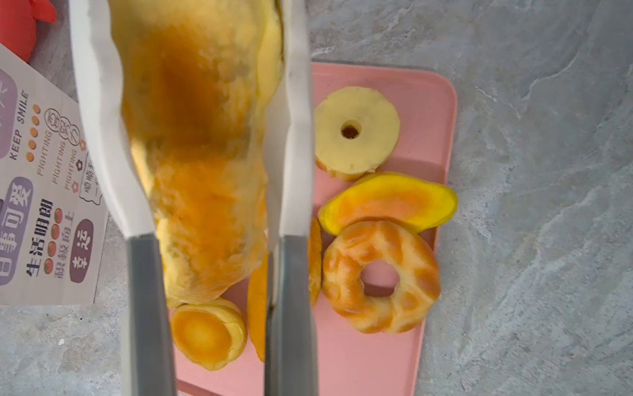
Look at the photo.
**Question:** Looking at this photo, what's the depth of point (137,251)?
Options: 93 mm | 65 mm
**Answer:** 65 mm

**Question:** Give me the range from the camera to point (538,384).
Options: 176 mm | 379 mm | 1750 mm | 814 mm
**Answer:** 379 mm

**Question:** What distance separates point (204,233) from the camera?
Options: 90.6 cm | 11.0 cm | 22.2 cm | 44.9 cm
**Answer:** 11.0 cm

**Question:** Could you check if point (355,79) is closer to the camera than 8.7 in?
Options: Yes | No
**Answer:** No

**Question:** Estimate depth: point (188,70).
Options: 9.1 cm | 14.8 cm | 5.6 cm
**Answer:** 9.1 cm

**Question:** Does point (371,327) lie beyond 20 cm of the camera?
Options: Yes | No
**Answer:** Yes

